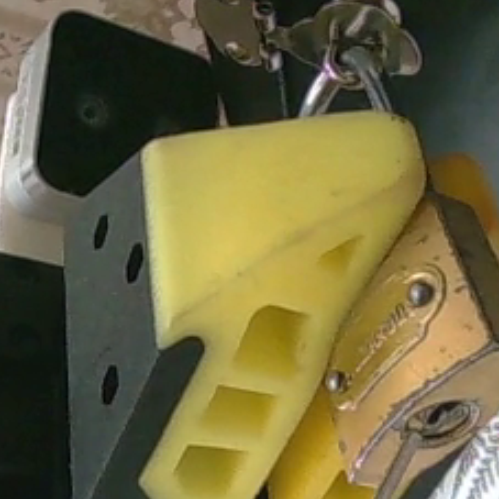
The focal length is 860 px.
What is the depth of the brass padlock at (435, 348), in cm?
10.7
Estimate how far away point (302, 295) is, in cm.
11.0
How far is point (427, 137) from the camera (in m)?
0.165
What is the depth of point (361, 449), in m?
0.108
